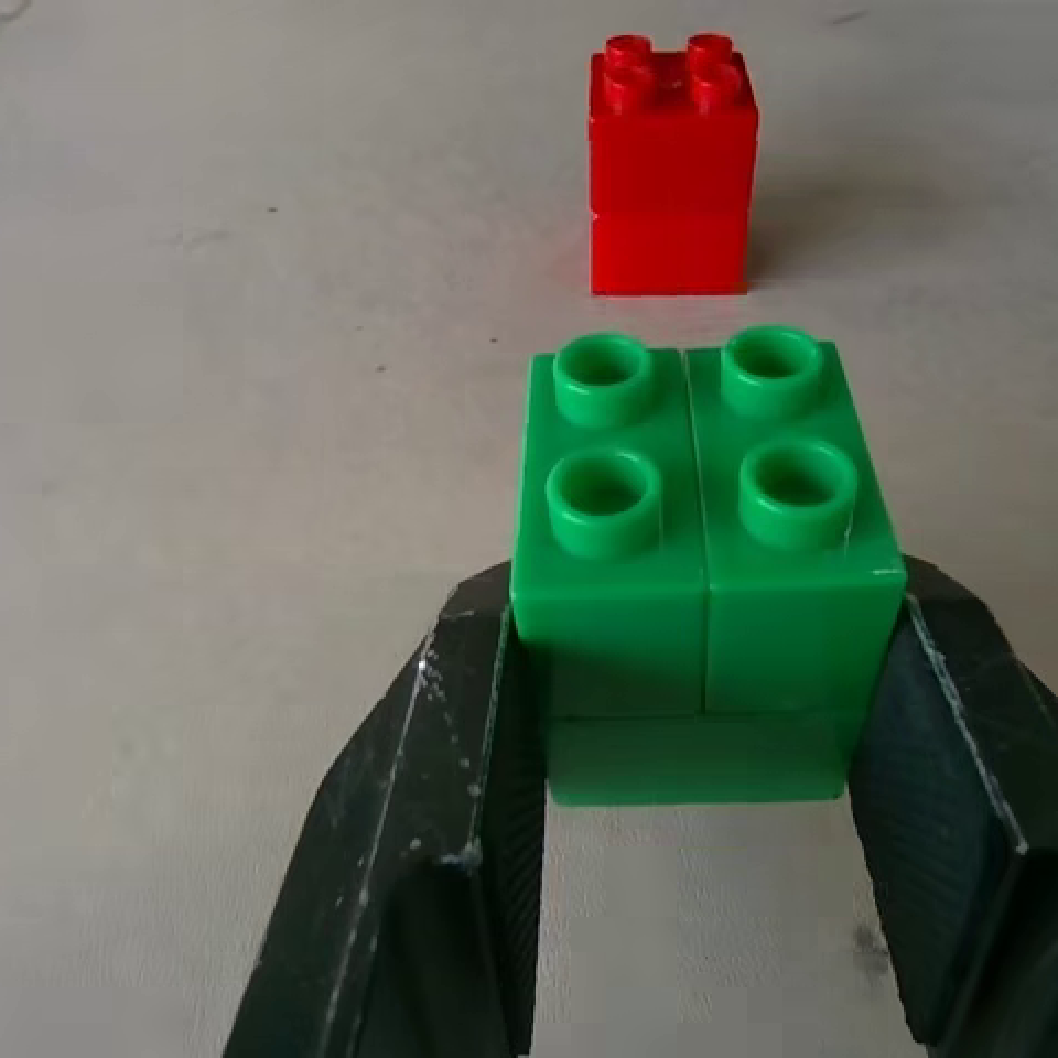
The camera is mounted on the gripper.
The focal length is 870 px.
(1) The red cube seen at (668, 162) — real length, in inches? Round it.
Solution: The longest measurement of the red cube seen at (668, 162) is around 2 inches.
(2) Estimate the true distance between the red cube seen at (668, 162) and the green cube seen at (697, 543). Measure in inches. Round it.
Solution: The green cube seen at (697, 543) lies at a distance from the red cube seen at (668, 162) of about 5 inches.
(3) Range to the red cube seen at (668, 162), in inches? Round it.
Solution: The red cube seen at (668, 162) appears at a camera distance of 7 inches.
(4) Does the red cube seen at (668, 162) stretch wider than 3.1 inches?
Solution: no
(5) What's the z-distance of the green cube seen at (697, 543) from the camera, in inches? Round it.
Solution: In camera coordinates, the green cube seen at (697, 543) has a depth of 3 inches.
